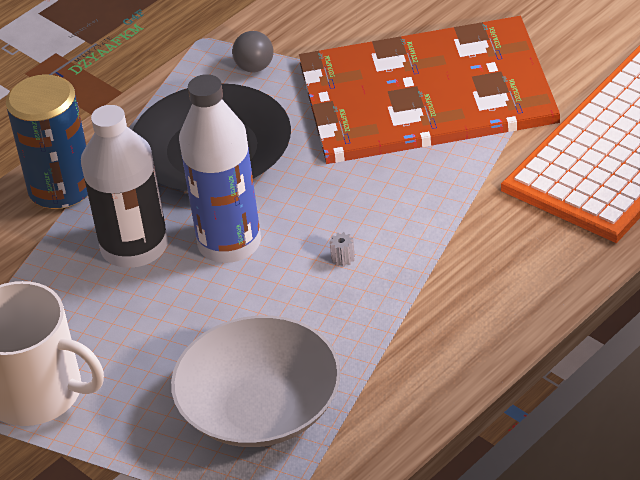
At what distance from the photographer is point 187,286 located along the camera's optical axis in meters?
1.899

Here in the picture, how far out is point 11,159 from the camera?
3140mm

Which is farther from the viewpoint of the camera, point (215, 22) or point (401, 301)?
point (215, 22)

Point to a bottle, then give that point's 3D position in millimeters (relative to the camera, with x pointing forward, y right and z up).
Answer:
(218, 175), at (1840, -92, 58)

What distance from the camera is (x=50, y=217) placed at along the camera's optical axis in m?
1.984

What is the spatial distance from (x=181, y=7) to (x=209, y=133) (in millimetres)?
1595

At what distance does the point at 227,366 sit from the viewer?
1.805m

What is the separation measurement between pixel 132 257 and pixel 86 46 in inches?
57.67

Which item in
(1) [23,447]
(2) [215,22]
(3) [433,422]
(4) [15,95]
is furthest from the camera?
(2) [215,22]

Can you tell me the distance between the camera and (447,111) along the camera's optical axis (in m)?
2.027

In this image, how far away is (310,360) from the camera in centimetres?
179.2

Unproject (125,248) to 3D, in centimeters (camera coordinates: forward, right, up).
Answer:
(190.5, -18.2, -0.8)

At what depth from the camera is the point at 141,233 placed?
189.7 centimetres

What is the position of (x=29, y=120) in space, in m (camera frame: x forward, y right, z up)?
(1.906, -0.272, 0.112)

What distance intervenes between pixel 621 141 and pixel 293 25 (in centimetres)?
39.9

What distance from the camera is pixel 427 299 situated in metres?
1.863

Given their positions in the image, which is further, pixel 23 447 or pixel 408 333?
pixel 23 447

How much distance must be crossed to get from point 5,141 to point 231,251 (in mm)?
1338
